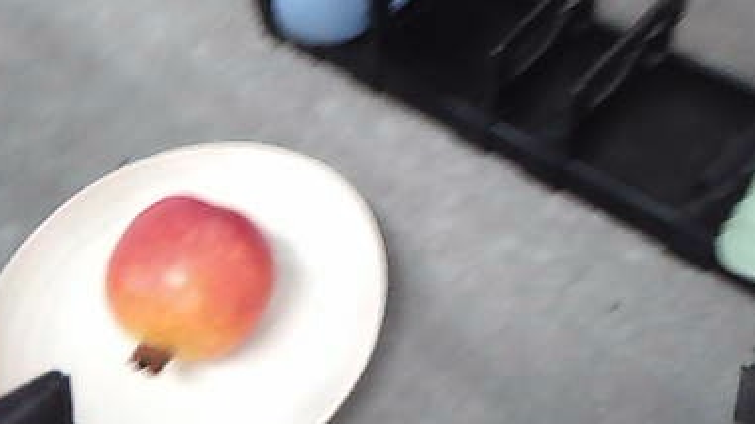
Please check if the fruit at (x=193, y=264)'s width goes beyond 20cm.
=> No.
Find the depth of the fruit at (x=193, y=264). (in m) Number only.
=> 0.394
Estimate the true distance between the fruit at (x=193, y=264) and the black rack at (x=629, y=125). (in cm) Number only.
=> 25.7
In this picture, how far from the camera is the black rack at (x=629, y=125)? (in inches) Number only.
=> 20.0
